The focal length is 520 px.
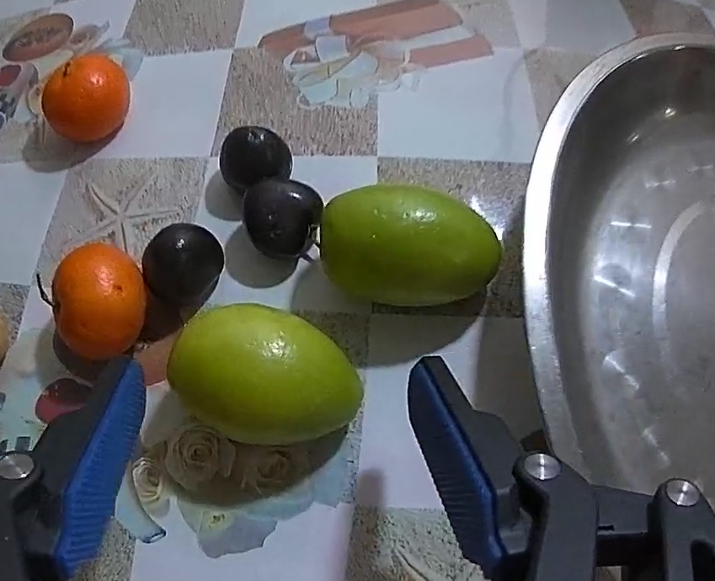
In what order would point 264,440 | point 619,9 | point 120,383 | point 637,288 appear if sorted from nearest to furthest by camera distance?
point 120,383
point 264,440
point 637,288
point 619,9

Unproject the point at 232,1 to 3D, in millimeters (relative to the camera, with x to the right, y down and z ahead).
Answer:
(-60, -147, 227)

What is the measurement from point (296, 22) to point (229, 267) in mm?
126

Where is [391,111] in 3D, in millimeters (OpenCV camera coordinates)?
(15, -71, 198)

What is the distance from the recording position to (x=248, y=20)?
0.725 feet

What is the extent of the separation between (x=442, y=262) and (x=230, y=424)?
0.074 m

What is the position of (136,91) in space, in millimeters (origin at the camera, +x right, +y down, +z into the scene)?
(-101, -92, 210)

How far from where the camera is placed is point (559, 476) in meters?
0.082

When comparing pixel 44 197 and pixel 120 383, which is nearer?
pixel 120 383

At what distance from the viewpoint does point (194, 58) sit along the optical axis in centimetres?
21.5

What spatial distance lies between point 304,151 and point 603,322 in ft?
0.419

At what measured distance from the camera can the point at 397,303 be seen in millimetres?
155

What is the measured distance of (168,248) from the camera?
0.153 meters

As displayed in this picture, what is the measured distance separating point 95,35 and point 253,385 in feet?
0.723

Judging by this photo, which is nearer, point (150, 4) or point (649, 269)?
point (649, 269)

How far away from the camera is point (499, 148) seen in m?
0.190

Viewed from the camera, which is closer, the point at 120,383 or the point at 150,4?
the point at 120,383

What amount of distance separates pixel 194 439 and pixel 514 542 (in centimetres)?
11.2

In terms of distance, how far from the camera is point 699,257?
170 mm

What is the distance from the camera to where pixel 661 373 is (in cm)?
15.6

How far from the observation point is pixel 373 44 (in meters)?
0.212

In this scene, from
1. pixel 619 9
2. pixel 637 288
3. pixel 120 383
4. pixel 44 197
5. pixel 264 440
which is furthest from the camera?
pixel 619 9

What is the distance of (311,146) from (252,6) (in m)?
0.095
